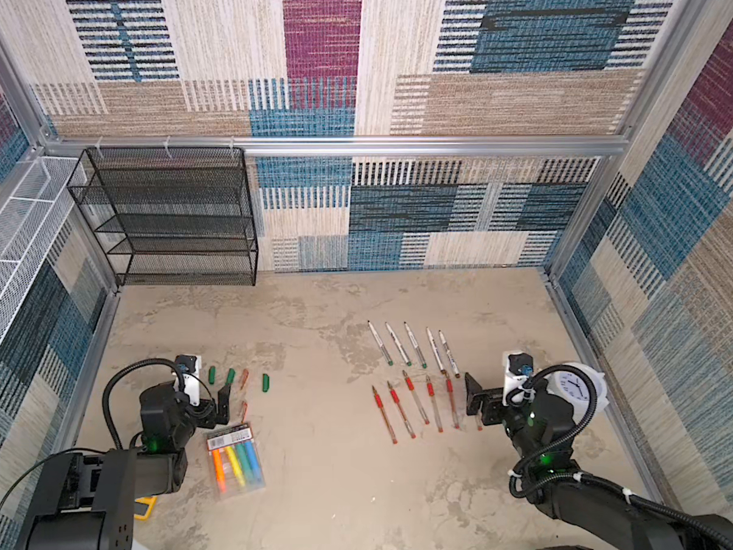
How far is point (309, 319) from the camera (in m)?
1.135
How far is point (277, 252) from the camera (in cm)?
120.8
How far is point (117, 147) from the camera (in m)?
0.931
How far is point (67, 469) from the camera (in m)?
0.492
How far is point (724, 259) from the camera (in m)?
0.742
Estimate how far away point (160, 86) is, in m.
0.870
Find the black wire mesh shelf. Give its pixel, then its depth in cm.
(192, 205), 110.3 cm
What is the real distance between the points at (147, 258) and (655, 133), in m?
1.160
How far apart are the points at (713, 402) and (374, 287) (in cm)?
71.2
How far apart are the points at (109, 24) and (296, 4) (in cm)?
32.3
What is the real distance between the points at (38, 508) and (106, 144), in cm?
73.7
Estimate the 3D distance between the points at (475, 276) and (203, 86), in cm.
79.4
